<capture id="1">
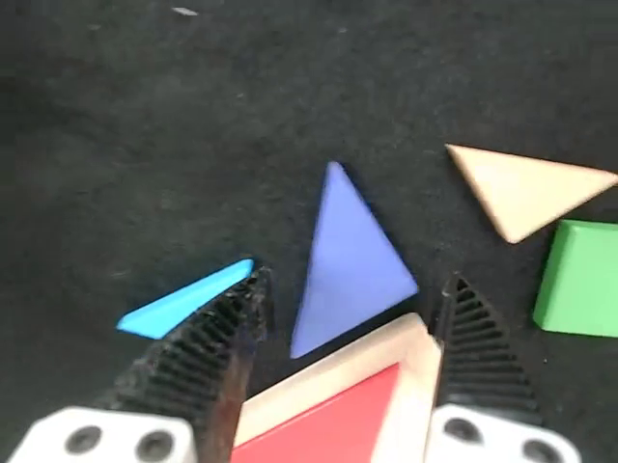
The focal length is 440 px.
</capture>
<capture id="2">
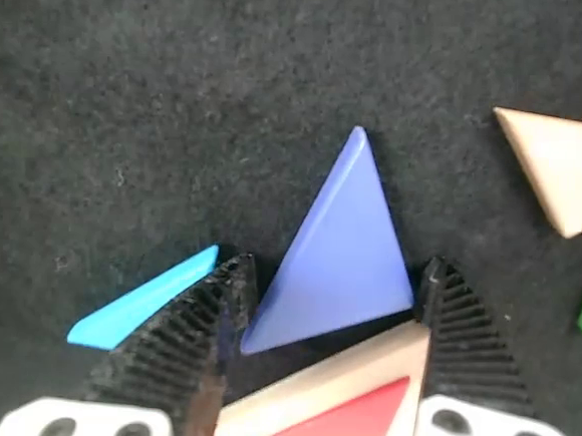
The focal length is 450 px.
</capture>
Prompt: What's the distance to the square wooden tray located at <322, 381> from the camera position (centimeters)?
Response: 13.2 cm

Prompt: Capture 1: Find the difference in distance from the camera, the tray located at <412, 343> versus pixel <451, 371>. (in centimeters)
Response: 5.9 cm

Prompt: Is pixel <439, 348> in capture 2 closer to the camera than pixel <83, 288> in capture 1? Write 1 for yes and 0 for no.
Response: 1

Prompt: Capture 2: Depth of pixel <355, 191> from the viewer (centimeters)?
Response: 10.7 cm

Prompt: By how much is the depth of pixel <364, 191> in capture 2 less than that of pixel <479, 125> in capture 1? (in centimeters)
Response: 2.5 cm

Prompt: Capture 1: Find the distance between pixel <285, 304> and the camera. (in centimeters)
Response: 15.0 cm

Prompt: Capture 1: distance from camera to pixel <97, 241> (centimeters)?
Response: 14.1 cm

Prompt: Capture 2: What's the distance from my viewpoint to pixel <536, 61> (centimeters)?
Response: 10.2 cm

